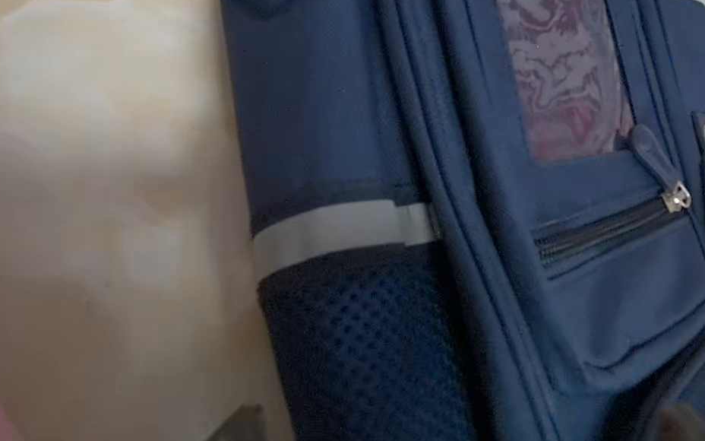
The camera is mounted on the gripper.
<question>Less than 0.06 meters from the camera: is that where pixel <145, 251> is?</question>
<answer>no</answer>
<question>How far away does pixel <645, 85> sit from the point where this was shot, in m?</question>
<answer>about 0.202 meters</answer>
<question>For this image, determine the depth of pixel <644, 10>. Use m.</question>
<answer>about 0.216 meters</answer>
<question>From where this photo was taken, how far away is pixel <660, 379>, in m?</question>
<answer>about 0.165 meters</answer>
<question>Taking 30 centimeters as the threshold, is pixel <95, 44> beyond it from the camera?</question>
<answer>no</answer>
